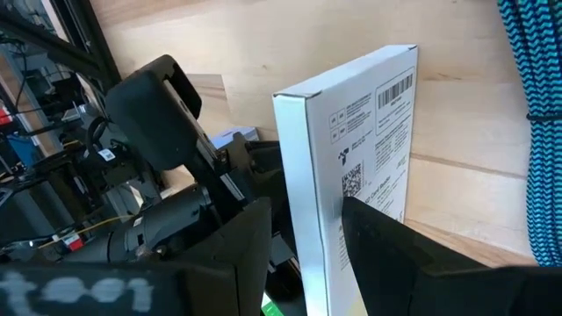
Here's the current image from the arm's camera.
* **alignment offset from the tool axis to the white box at x=356, y=167:** 0.02 m right and 0.02 m up
